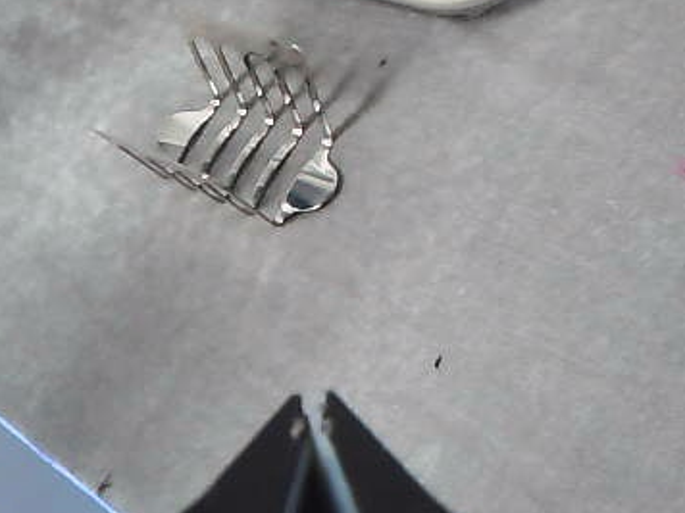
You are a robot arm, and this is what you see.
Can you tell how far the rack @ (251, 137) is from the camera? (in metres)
0.451

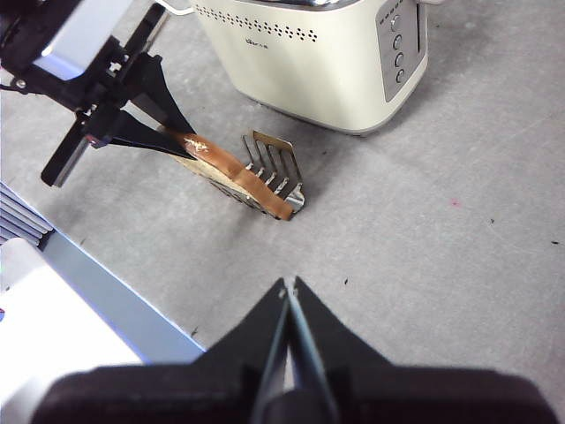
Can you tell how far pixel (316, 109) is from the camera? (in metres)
0.458

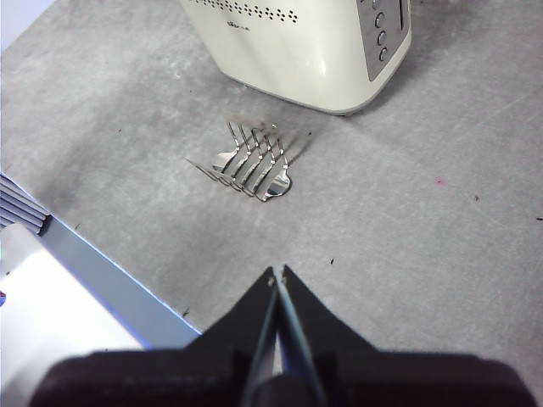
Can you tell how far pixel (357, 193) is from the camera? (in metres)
0.404

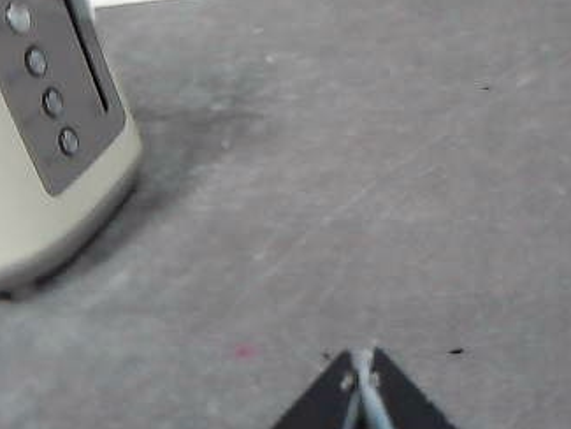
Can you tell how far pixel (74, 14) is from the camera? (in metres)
0.404

